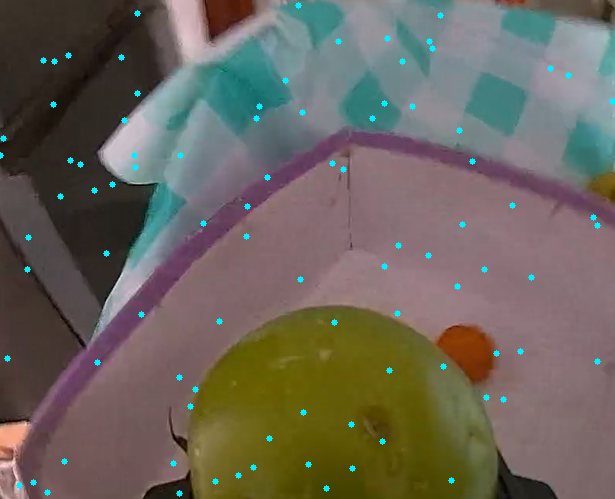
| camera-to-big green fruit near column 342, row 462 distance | 69 millimeters |
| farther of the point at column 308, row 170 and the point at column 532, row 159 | The point at column 532, row 159 |
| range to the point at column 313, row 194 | 357 millimeters |
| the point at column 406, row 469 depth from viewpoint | 70 millimeters |
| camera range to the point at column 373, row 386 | 77 millimeters |
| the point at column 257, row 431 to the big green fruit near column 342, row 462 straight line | 15 millimeters |
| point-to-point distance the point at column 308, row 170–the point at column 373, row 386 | 278 millimeters |
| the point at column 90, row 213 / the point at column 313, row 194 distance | 451 millimeters |
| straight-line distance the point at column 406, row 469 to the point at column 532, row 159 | 467 millimeters |
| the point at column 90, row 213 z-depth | 665 millimeters |
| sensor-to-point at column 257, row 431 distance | 73 millimeters |
